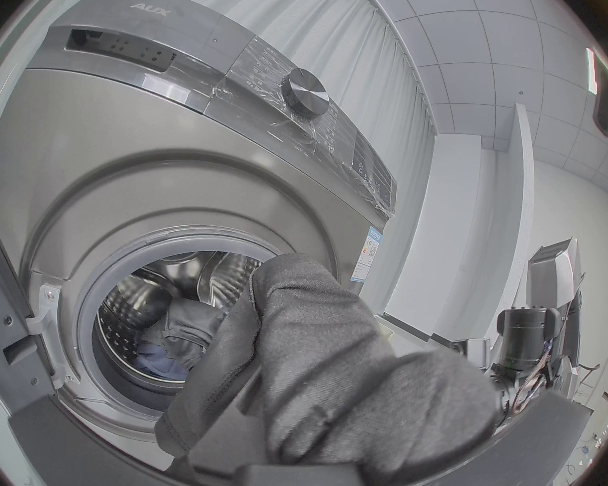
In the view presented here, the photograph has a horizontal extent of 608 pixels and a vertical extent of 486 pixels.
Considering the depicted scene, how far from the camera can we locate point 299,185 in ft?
0.66

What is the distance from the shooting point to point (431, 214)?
2.18m

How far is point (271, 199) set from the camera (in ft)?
0.64

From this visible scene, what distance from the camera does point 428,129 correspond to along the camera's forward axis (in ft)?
6.54

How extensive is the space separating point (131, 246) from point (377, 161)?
14.42 inches

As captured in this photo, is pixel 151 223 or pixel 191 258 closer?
pixel 151 223

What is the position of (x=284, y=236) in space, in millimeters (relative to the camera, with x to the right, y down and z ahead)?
(-24, -9, 220)

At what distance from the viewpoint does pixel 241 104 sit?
0.13 m

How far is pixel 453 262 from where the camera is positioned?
1910mm

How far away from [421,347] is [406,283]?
856 millimetres

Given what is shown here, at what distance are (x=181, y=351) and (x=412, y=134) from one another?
2406 mm

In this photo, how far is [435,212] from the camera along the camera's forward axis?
7.034 feet

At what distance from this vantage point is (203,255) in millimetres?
406

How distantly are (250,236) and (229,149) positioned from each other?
88 millimetres

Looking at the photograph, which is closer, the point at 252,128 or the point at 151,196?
the point at 151,196

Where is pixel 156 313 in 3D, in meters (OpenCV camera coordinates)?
(-0.305, 0.144, 0.290)

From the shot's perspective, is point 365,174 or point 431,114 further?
point 431,114
